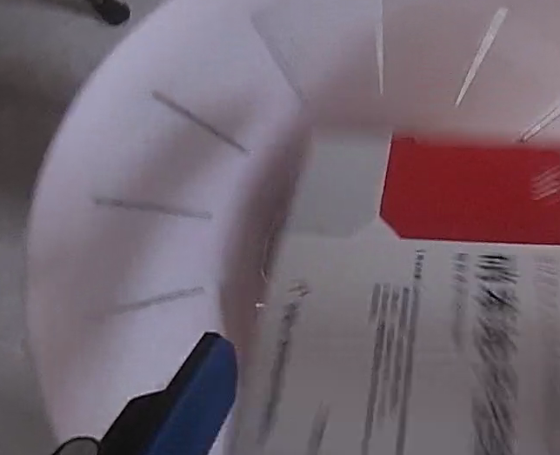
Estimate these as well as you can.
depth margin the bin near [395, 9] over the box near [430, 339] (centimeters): 7
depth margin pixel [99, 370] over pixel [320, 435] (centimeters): 9
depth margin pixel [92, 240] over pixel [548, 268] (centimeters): 9
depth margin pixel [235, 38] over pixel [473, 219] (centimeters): 7
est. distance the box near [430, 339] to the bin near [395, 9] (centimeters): 12
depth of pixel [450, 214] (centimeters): 11
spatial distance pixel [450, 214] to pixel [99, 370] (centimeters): 15
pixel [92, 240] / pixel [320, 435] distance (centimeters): 12
